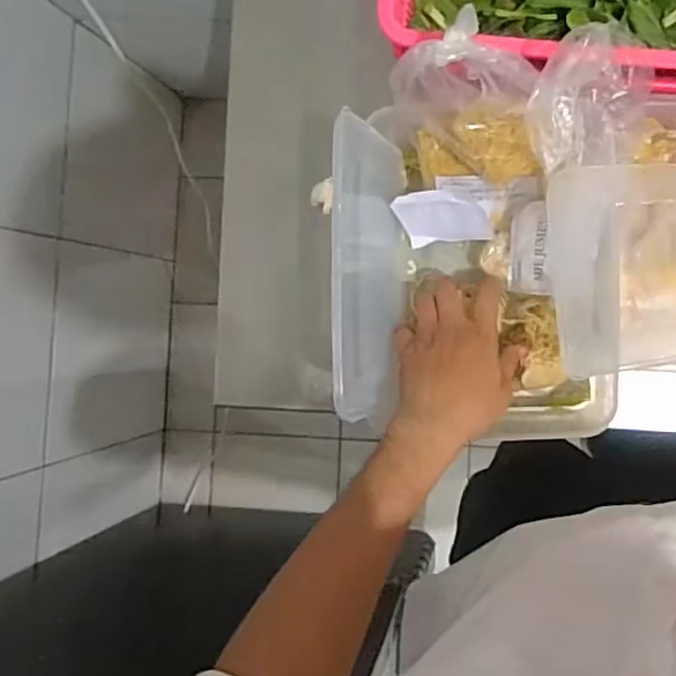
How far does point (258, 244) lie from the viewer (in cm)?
70.6

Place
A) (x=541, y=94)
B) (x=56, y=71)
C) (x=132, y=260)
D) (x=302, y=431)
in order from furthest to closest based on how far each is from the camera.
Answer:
(x=302, y=431), (x=132, y=260), (x=56, y=71), (x=541, y=94)

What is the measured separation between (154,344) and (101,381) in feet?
0.668

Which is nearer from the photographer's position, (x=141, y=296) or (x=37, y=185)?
(x=37, y=185)

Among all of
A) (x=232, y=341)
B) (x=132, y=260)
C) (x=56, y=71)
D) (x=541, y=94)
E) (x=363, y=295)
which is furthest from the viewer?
(x=132, y=260)

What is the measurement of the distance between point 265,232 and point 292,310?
0.087 metres

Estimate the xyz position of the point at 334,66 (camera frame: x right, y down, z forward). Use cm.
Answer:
(0.0, -29.1, 68.2)

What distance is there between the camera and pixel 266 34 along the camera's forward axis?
0.665 meters

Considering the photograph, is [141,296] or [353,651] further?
[141,296]

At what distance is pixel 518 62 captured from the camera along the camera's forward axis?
0.453 metres

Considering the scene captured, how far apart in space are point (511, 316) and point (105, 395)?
1.004m

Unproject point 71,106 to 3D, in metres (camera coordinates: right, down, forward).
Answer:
(-0.455, -0.414, 1.228)

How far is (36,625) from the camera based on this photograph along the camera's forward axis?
3.917 ft

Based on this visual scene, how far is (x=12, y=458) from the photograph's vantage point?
1.235m

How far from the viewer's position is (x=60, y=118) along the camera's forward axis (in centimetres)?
121.2

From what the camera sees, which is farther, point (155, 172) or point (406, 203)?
point (155, 172)

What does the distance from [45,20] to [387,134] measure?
83.1cm

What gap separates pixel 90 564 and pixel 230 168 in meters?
0.962

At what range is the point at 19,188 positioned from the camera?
1.170m

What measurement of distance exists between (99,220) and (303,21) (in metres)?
0.771

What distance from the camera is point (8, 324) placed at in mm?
1198

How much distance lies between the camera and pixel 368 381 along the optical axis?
0.556 metres

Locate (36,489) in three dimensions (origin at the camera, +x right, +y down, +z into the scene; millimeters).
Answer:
(-490, 247, 1231)
